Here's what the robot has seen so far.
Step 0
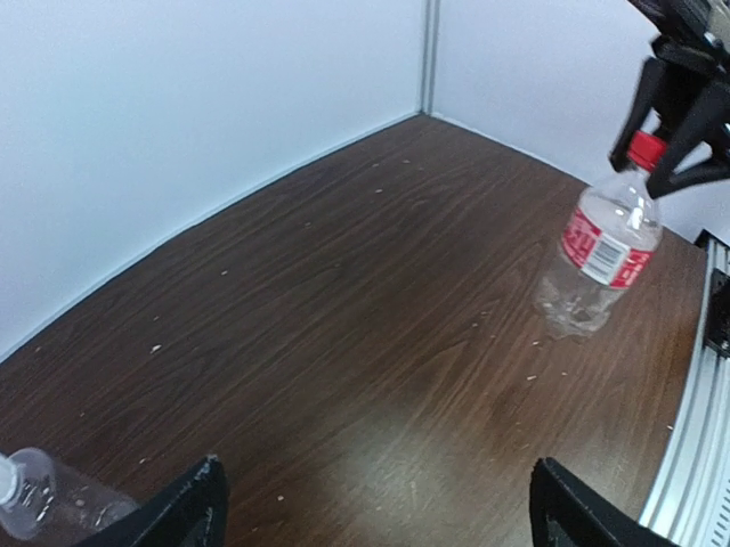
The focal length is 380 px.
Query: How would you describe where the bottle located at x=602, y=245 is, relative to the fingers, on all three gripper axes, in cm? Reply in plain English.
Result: 13.6 cm right, 2.4 cm up and 13.4 cm forward from the fingertips.
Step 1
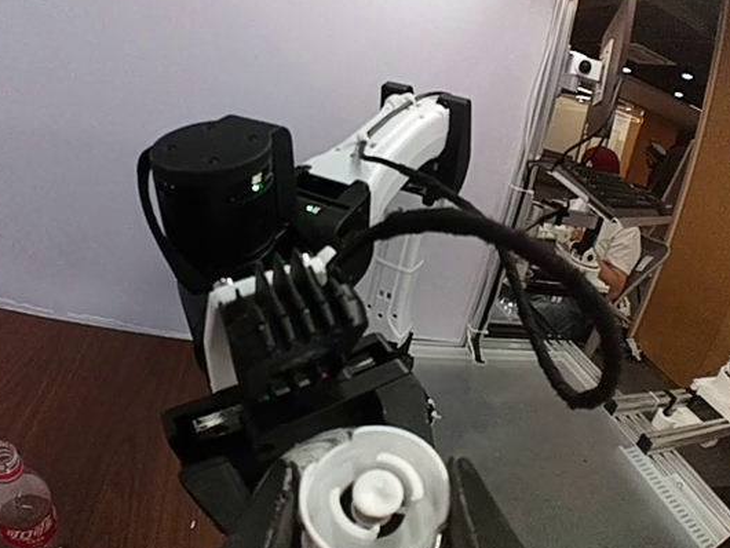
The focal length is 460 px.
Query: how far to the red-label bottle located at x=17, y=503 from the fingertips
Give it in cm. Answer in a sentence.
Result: It's 35.6 cm.
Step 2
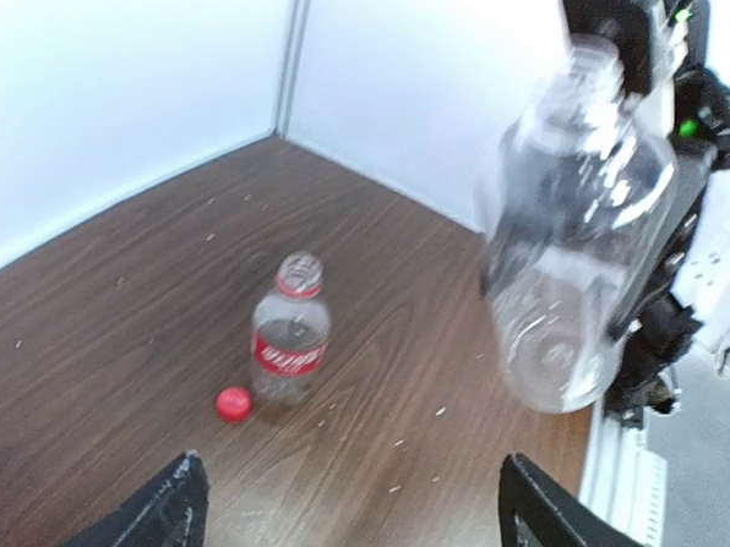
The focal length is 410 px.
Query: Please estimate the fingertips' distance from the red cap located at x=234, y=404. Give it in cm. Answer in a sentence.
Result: It measures 28.0 cm.
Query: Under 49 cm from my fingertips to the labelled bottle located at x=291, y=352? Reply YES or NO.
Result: YES
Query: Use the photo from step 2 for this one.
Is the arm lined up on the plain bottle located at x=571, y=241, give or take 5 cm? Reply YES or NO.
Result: NO
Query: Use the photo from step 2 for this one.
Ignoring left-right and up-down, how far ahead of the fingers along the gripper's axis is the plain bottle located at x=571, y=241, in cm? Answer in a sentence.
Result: That'd be 3.4 cm.
